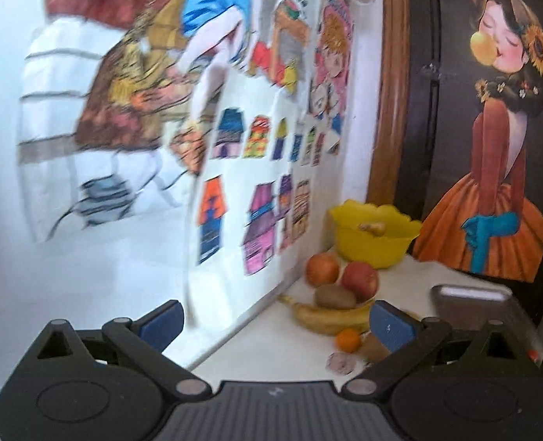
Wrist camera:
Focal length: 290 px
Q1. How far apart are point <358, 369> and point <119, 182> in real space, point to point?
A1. 320 mm

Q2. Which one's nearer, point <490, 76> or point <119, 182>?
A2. point <119, 182>

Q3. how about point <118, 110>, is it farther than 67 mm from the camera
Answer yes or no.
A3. yes

